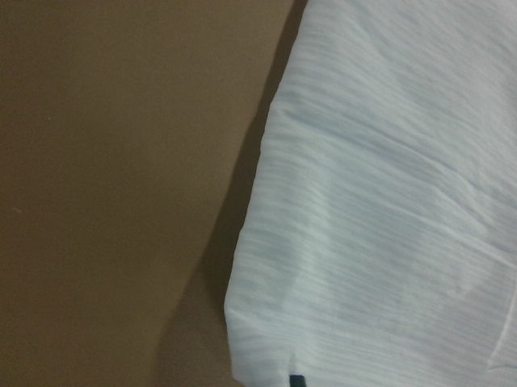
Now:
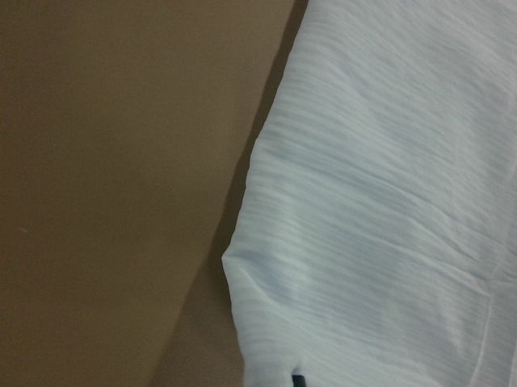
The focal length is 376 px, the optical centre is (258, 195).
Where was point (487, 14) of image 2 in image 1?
out of view
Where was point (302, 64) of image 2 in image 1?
[320, 18]
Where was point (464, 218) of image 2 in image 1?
[490, 188]
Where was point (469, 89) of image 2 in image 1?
[496, 51]
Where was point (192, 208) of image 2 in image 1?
[203, 173]
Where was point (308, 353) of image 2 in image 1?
[326, 327]
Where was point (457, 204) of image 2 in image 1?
[482, 173]
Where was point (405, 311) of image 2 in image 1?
[426, 285]
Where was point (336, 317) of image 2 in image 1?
[355, 290]
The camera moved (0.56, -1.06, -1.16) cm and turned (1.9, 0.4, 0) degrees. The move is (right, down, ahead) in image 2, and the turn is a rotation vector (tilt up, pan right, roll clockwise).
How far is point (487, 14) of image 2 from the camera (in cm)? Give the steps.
Match in image 1: out of view, so can't triangulate
Depth ~ 22.8 cm
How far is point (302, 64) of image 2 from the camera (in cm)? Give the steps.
Match in image 1: (320, 18)
Lens distortion: small
Without the rotation = (320, 18) rotated by (-1.9, -0.4, 0) degrees = (316, 33)
Parallax in y = 33 - 64 = -31 px
Pixels from centre = 33 - 195 = -162 px
Depth = (focal length * move down - pixels from centre * move ahead) / parallax = (376 * (-1.06) - (-162) * (-1.16)) / (-31) = (-398.56 - 187.92) / (-31) = -586.48 / (-31) = 18.9 cm
